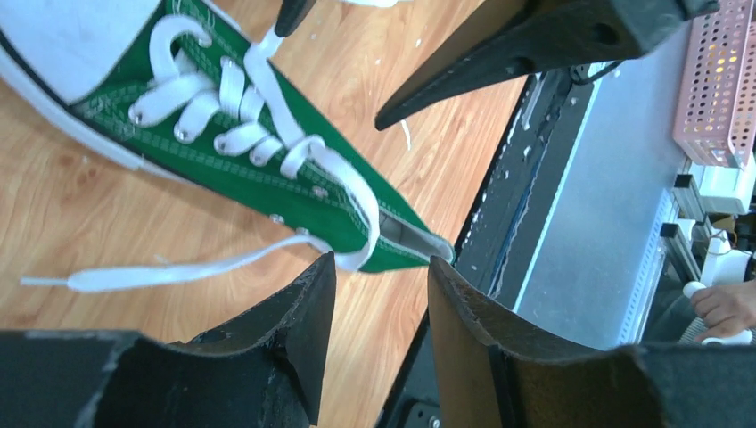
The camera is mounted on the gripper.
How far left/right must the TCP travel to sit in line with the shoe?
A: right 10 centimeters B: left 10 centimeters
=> B
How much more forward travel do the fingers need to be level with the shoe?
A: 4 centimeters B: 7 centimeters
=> B
